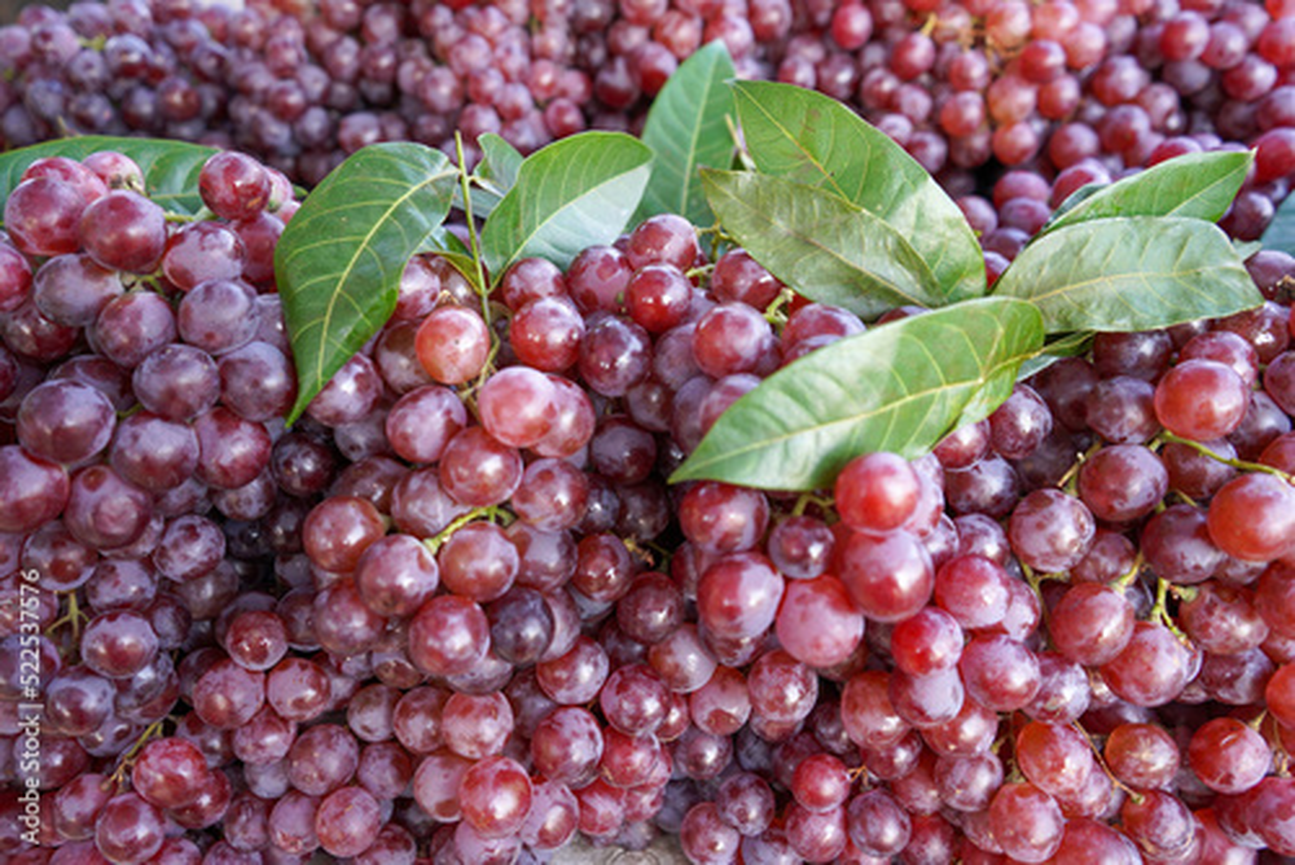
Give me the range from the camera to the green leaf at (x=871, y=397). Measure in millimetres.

about 237mm

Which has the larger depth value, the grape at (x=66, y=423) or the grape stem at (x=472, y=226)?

the grape stem

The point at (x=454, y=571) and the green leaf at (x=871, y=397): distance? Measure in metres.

about 0.099m

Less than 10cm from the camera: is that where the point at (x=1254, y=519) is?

no

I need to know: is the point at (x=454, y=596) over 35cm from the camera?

no

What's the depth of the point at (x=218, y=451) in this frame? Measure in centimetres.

about 25.6cm

